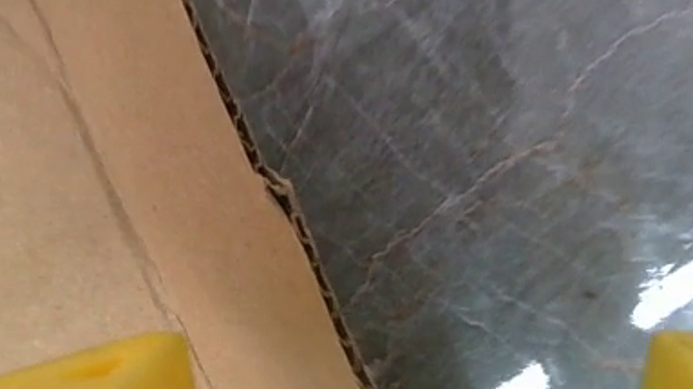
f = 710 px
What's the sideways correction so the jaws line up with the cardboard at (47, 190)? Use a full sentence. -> Lining my fingers up with the cardboard at (47, 190) takes a sideways move of 7 cm to the left.
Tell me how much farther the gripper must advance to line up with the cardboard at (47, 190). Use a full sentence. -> In the gripper's forward direction, the gap from the tips to the cardboard at (47, 190) measures 4 cm.
